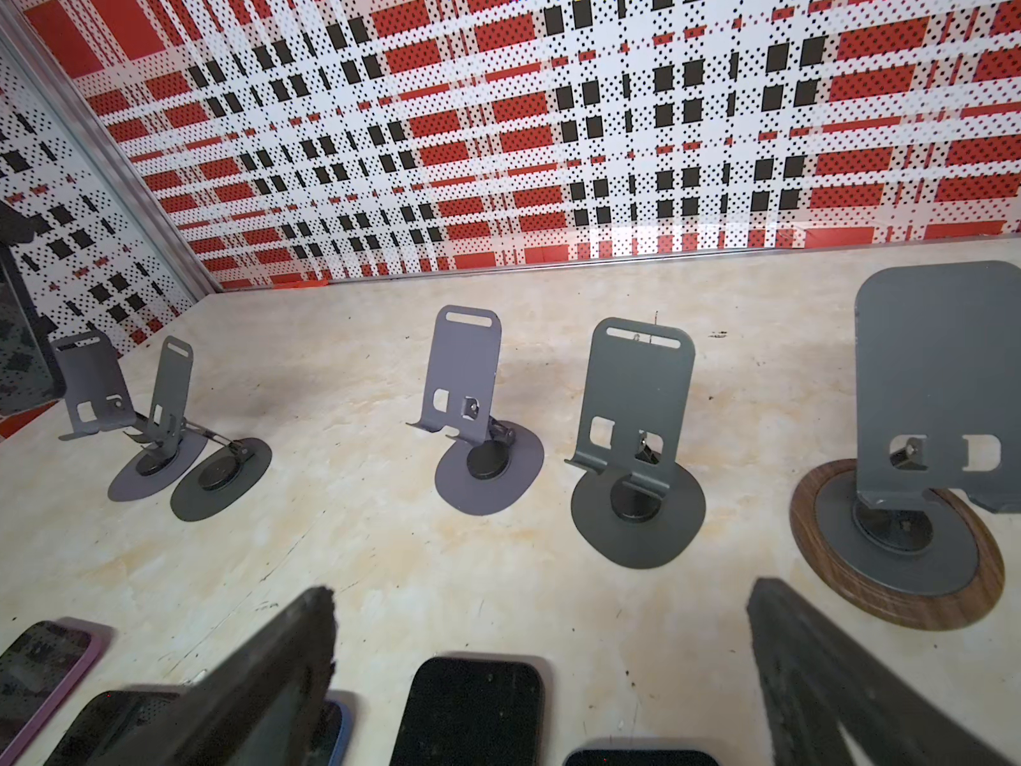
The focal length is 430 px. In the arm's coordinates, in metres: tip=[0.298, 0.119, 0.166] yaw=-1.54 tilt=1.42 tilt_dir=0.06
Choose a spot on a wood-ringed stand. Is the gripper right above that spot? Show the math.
Wood-ringed stand: at (944, 371)
Going straight down, the gripper lands: below the picture
Offset right in the picture ~ 0.169 m
Offset up in the picture ~ 0.103 m
Picture right, in the arm's axes = (cos(yaw), sin(yaw)) = (cos(-1.54), sin(-1.54)) = (0.031, -1.000)
Picture up, in the arm's axes = (-sin(yaw), cos(yaw)) = (1.000, 0.031)
Move = offset right * picture right + offset up * picture up = 0.169 * (0.031, -1.000) + 0.103 * (1.000, 0.031) = (0.108, -0.166) m
Goal = tip + move = (0.298, 0.119) + (0.108, -0.166) = (0.406, -0.047) m
Length of the move = sqrt(0.108**2 + (-0.166)**2) = 0.198 m
Lined up (within 0.02 m)? 0.198 >= 0.02, so no
